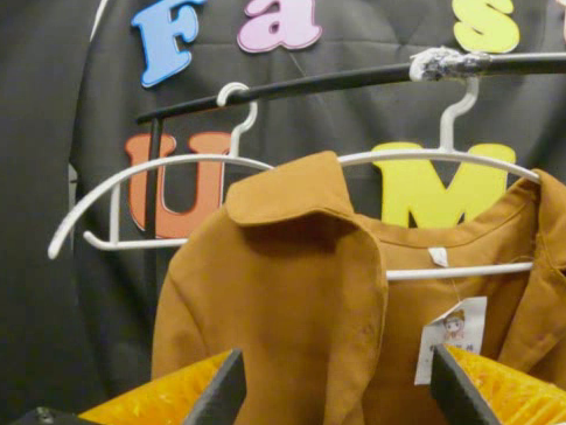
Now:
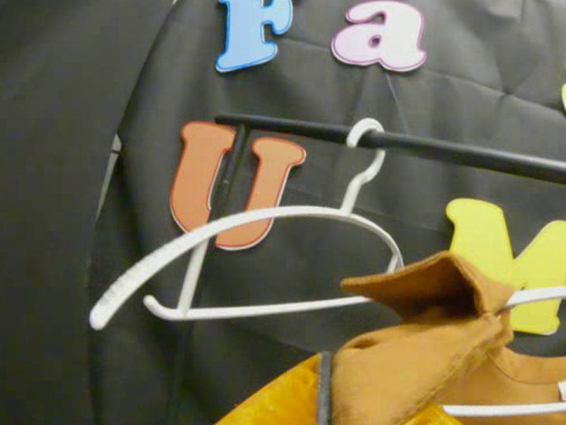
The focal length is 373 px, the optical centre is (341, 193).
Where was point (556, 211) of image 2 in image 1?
[473, 137]
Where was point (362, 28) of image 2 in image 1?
[261, 19]
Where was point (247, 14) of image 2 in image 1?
[159, 31]
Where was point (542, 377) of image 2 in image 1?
[407, 243]
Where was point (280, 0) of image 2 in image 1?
[185, 12]
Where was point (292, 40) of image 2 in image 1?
[202, 44]
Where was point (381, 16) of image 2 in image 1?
[275, 5]
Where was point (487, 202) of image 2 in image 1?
[407, 145]
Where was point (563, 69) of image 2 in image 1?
[451, 11]
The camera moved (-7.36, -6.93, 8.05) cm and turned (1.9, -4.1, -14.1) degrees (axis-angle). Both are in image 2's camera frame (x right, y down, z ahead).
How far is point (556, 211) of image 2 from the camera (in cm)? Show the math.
In image 1: (473, 137)
Lens distortion: too large to triangulate
Depth by eye ≈ 71.1 cm
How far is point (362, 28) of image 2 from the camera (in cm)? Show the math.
In image 1: (261, 19)
Lens distortion: too large to triangulate
Depth by eye ≈ 80.6 cm
